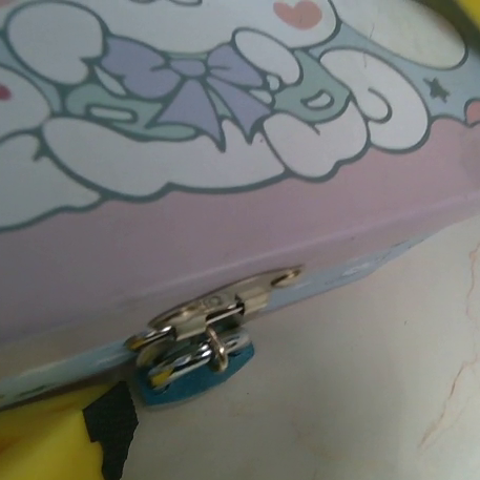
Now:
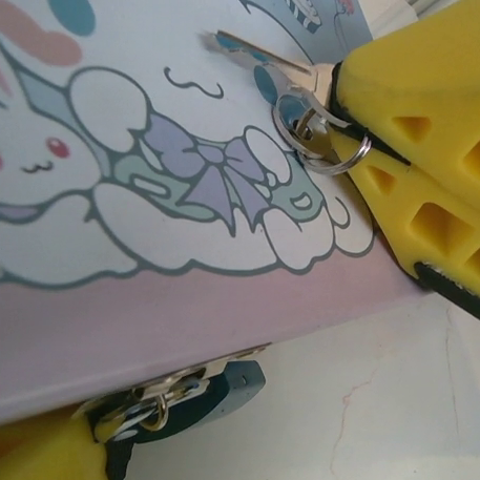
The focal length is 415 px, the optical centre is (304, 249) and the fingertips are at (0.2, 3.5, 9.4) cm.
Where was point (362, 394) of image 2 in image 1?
out of view
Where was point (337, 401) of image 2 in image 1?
[463, 255]
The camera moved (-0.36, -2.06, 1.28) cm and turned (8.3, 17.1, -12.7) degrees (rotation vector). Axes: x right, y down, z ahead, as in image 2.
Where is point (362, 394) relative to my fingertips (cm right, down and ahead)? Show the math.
In image 1: out of view, so can't triangulate
Estimated depth ~ 18.5 cm
Right of the camera = (x - centre x) * depth / focal length = (362 - 304) * 18.5 / 415 = 2.6 cm
Down from the camera = (y - centre y) * depth / focal length = (394 - 249) * 18.5 / 415 = 6.5 cm
From the fingertips = (right, down, depth) - fingertips = (2.6, 6.5, 18.5) - (0.2, 3.5, 9.4) = (2.4, 3.0, 9.1) cm
Is that point where the fingertips would close? no
